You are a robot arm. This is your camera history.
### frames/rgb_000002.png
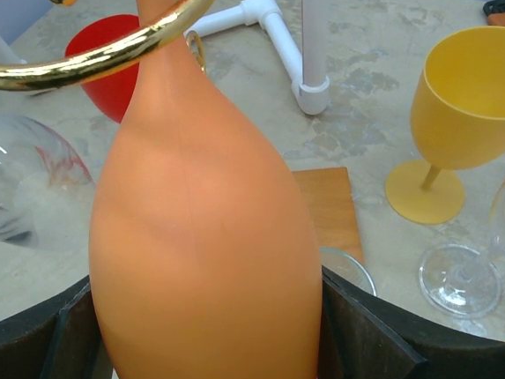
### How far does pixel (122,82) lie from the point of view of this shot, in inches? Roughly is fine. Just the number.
13

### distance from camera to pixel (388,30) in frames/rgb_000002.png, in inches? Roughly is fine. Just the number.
21

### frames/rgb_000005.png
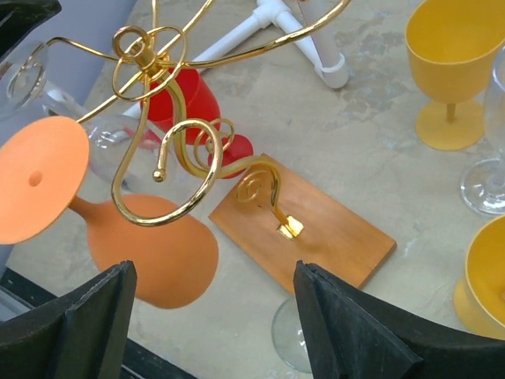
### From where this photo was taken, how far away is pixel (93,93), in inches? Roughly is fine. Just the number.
31

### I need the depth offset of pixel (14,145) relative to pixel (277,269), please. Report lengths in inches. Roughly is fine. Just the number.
-10

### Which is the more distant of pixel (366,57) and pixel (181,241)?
pixel (366,57)

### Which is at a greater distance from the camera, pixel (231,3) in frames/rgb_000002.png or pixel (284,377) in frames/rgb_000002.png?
pixel (231,3) in frames/rgb_000002.png

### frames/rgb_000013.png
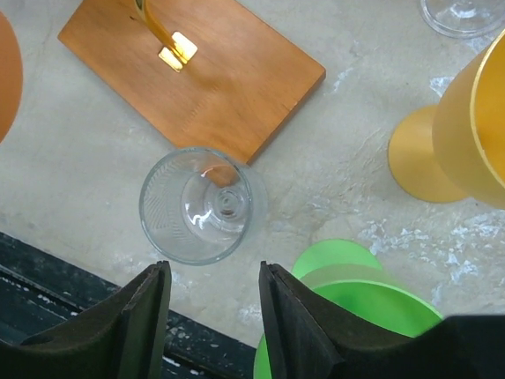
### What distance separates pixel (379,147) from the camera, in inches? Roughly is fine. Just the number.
12

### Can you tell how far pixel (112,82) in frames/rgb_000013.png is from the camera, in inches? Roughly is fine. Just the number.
13

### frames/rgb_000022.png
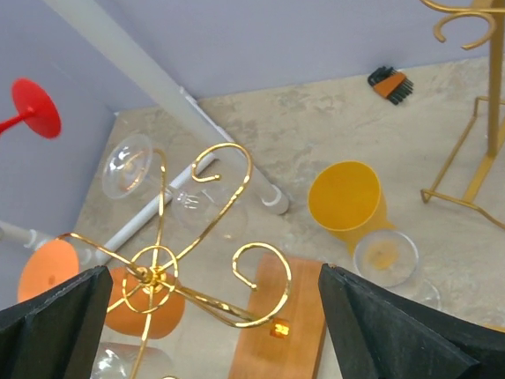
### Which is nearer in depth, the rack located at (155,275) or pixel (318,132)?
rack located at (155,275)

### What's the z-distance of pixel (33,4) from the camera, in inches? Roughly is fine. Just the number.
27

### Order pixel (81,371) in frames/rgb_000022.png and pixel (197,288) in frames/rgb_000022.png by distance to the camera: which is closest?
pixel (81,371) in frames/rgb_000022.png

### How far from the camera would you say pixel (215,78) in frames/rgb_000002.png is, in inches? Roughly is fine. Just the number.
20

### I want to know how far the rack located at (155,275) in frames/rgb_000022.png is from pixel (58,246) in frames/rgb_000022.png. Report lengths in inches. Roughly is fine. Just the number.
4

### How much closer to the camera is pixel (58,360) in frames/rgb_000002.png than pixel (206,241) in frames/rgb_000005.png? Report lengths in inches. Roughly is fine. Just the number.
9

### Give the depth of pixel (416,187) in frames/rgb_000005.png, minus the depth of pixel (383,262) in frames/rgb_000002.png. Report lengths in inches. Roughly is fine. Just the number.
4

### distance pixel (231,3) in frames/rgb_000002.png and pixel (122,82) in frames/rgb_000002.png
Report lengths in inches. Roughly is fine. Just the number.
14

